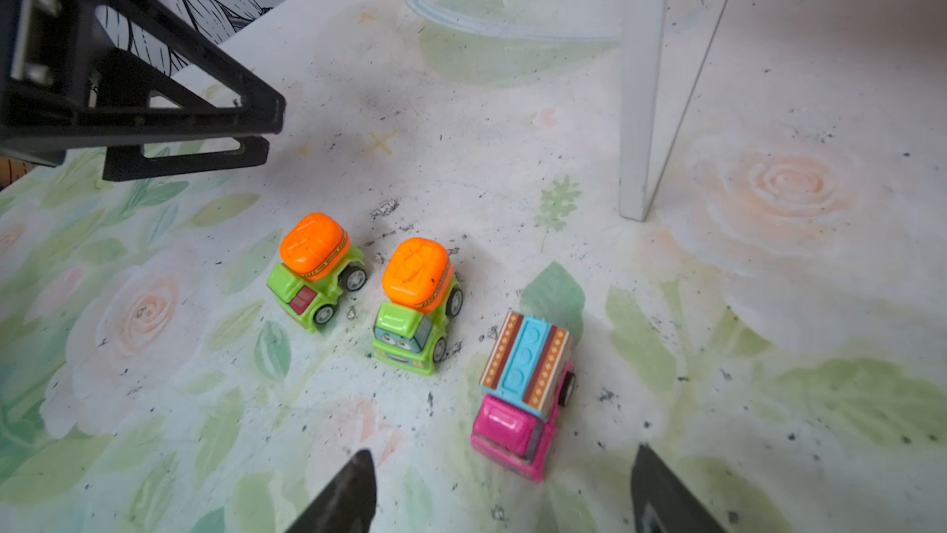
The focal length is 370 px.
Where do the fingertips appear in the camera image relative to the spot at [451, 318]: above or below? The fingertips appear below the spot at [451, 318] in the camera image.
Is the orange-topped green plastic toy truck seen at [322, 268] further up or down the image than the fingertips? In the image, the orange-topped green plastic toy truck seen at [322, 268] appears further up.
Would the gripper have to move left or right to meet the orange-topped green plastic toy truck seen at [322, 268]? Left, judging by the image.
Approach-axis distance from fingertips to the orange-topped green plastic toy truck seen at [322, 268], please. That'd be 10 cm.
